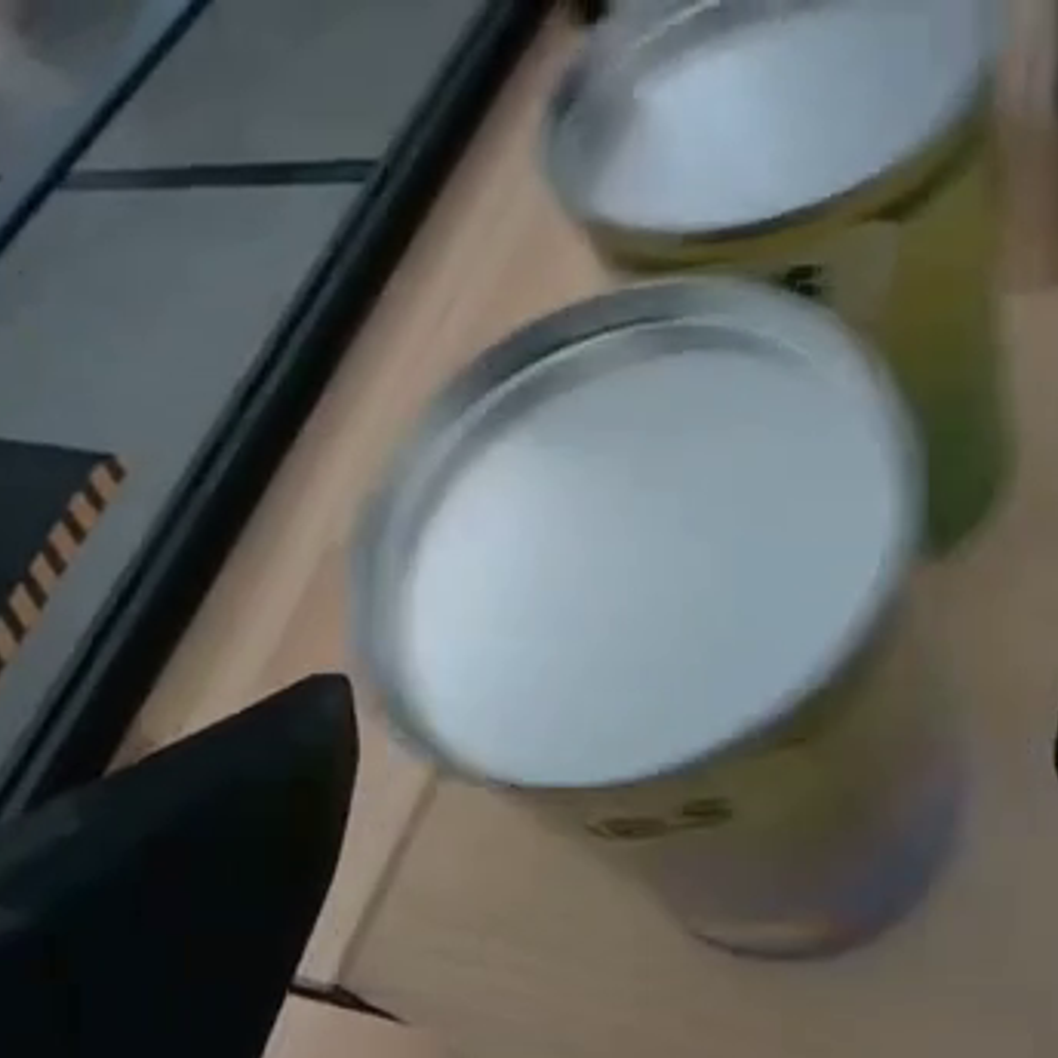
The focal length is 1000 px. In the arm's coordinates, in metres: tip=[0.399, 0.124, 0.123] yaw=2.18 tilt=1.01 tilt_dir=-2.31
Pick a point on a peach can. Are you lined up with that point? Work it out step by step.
Peach can: at (650, 585)
Spot straight below the gripper: (733, 738)
Offset right in the picture ~ -0.005 m
Offset up in the picture ~ 0.012 m
Picture right, in the arm's axes = (cos(yaw), sin(yaw)) = (cos(2.18), sin(2.18)) = (-0.572, 0.820)
Picture up, in the arm's axes = (-sin(yaw), cos(yaw)) = (-0.820, -0.572)
Move = offset right * picture right + offset up * picture up = -0.005 * (-0.572, 0.820) + 0.012 * (-0.820, -0.572) = (-0.007, -0.011) m
Target = tip + move = (0.399, 0.124) + (-0.007, -0.011) = (0.392, 0.113) m
Distance to move = sqrt((-0.007)**2 + (-0.011)**2) = 0.013 m
Lined up (within 0.02 m)? 0.013 < 0.02, so yes
